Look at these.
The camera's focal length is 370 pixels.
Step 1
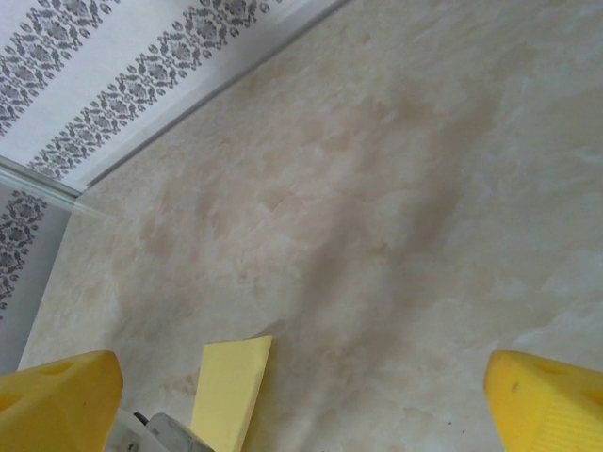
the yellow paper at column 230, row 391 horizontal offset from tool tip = left by 6.4 centimetres
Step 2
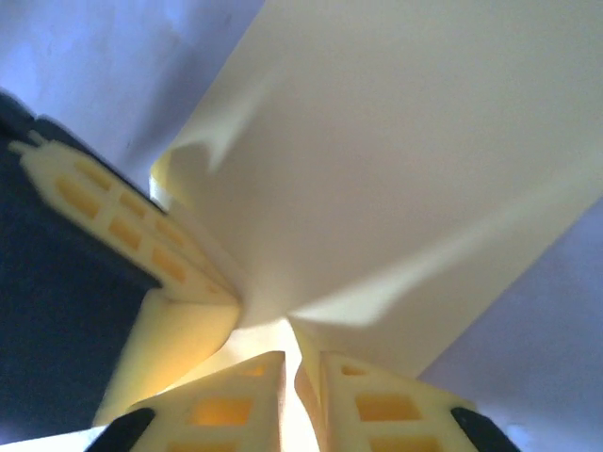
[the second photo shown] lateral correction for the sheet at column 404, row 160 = right by 2.5 centimetres
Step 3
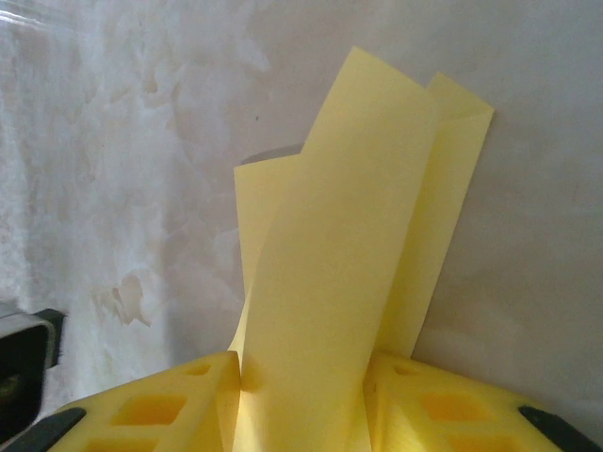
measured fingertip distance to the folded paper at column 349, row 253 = 3.2 centimetres
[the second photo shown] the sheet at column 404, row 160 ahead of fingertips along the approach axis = 2.1 centimetres
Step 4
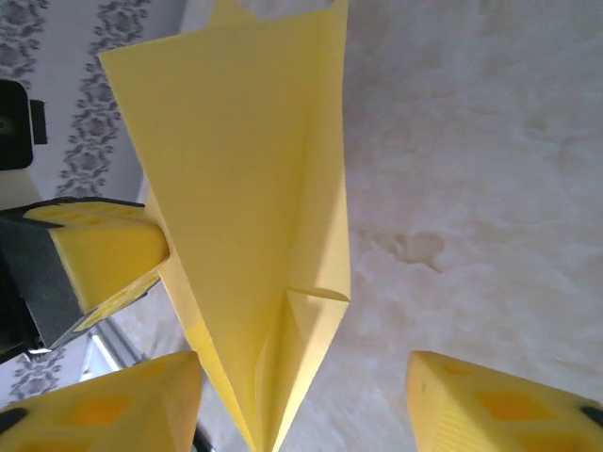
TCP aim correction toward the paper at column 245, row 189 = left by 2.0 centimetres / up by 2.8 centimetres
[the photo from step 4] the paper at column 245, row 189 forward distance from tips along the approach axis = 5.7 centimetres
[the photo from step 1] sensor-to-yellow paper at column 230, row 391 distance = 33.1 centimetres
